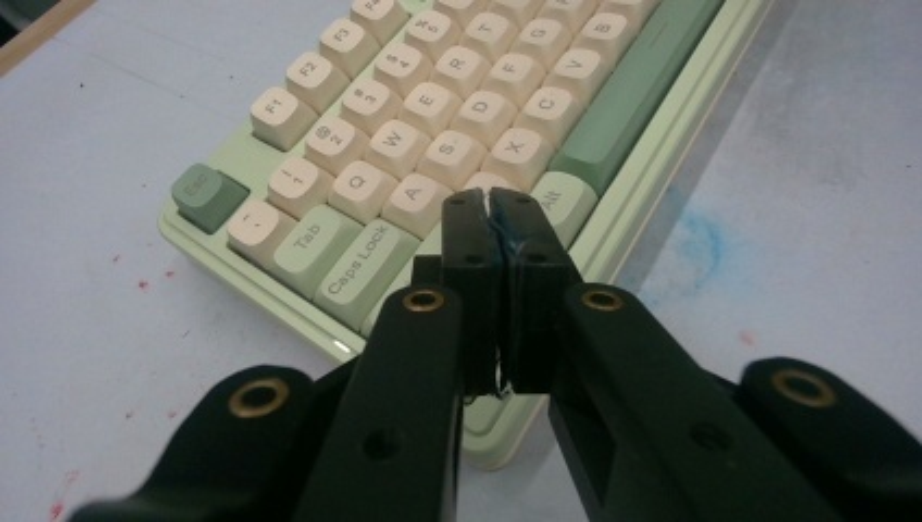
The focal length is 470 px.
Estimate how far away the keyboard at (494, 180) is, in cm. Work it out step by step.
True size ≈ 15.7 cm
Edge pixels: (177, 180), (668, 180)
Size in the image = 668 - 177 = 491 px
Depth = focal length × true size / size in the image = 470 × 15.7 / 491 = 15.0 cm
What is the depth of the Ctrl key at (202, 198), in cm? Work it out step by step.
True size ≈ 1.9 cm
Edge pixels: (186, 218), (224, 174)
Size in the image = √((224 - 186)² + (218 - 174)²) = 58 px
Depth = focal length × true size / size in the image = 470 × 1.9 / 58 = 15.4 cm
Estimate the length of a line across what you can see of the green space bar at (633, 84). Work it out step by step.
True size ≈ 1.7 cm
Edge pixels: (615, 72), (659, 100)
Size in the image = √((659 - 615)² + (100 - 72)²) = 52 px
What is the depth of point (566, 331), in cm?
7.6
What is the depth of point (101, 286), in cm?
19.5
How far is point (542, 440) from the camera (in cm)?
13.0
